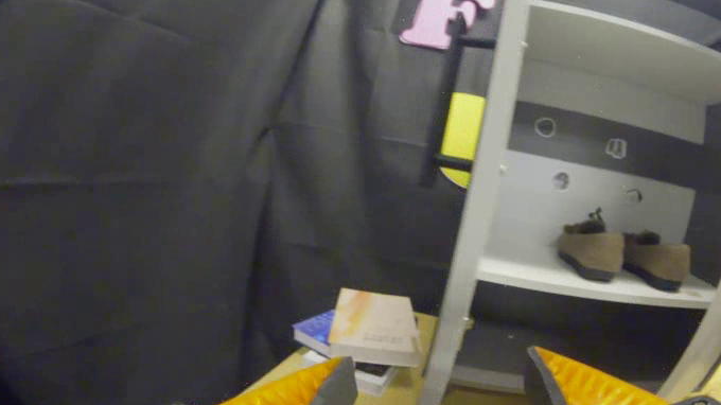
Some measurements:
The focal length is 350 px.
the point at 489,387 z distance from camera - 47 cm
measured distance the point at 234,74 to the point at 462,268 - 88 cm
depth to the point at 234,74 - 83 cm
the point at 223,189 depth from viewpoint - 88 cm
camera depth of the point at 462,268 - 19 cm
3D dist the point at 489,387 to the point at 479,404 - 15 cm
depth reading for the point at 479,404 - 55 cm
